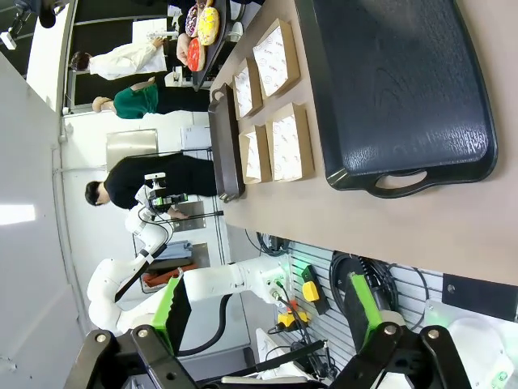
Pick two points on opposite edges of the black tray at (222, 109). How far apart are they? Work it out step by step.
Physical size: about 39.8 cm
Edge pixels: (219, 88), (232, 199)
Size in pixels = sqrt((232 - 219)^2 + (199 - 88)^2) = 112 px
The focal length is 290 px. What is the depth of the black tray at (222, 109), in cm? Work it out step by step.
Depth = focal length * physical size / size in pixels = 290 * 39.8 / 112 = 103.1 cm
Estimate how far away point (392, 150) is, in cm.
35.1
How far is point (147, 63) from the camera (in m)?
2.009
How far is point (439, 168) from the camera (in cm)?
28.5
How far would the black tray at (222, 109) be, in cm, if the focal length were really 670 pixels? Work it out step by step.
Depth = focal length * physical size / size in pixels = 670 * 39.8 / 112 = 238.1 cm
